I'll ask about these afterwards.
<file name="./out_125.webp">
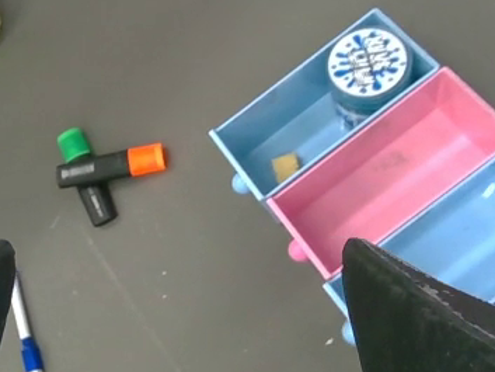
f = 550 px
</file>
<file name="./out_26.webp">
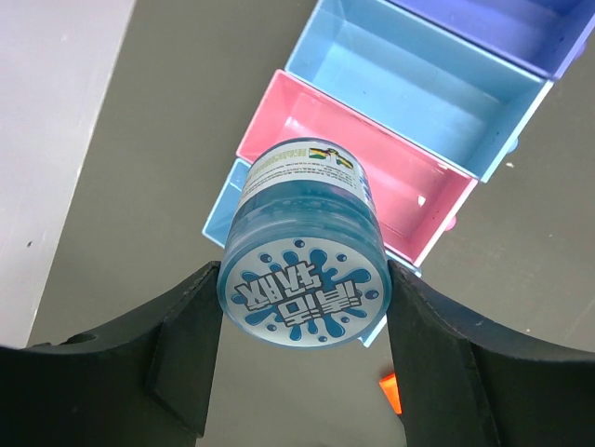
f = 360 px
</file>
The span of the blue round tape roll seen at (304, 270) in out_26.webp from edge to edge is 56 millimetres.
